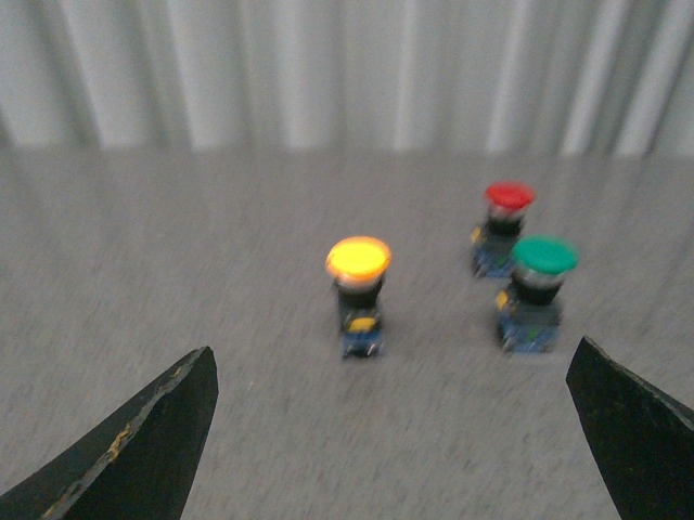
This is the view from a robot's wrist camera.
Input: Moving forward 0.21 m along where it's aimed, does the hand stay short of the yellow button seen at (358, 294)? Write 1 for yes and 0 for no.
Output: 0
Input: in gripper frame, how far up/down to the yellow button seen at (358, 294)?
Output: 0.078 m down
